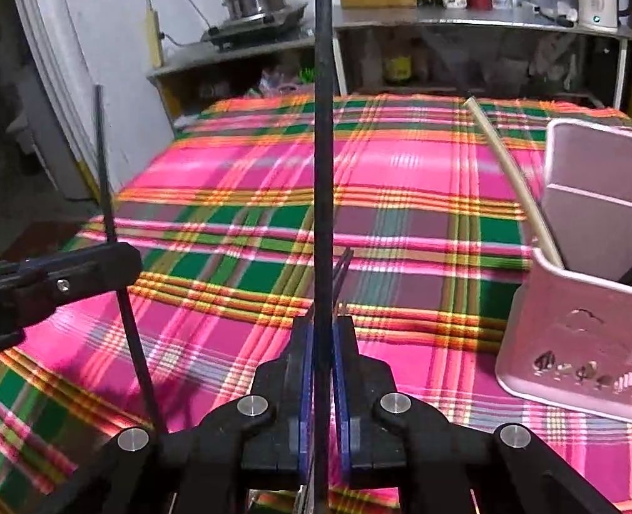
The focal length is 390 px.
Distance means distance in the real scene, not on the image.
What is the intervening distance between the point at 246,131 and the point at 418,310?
0.420 meters

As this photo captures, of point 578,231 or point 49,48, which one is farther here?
point 49,48

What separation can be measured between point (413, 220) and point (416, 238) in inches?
0.92

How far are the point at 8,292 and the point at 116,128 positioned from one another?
139.8 cm

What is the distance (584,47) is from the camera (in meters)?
1.122

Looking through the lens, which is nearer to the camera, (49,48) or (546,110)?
(546,110)

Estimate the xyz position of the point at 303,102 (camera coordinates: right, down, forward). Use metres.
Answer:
(-0.022, -0.260, 0.618)

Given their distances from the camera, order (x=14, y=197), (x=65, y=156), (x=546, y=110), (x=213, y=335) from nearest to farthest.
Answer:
(x=213, y=335) < (x=546, y=110) < (x=65, y=156) < (x=14, y=197)

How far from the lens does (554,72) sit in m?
1.192

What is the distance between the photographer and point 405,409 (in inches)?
3.12

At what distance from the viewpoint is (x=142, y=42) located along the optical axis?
3.930 ft

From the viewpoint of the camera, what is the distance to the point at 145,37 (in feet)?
3.946

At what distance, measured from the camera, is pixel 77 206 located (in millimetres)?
1947

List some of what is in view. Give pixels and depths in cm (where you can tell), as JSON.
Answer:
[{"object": "plaid tabletop", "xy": [415, 200], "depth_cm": 36.1}, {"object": "black chopstick", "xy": [105, 161]}]

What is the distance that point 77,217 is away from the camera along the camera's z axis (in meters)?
1.875

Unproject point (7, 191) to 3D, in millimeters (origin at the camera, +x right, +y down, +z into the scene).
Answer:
(-2605, -502, 2450)

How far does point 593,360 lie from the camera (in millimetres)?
163

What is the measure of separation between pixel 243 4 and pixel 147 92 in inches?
19.96
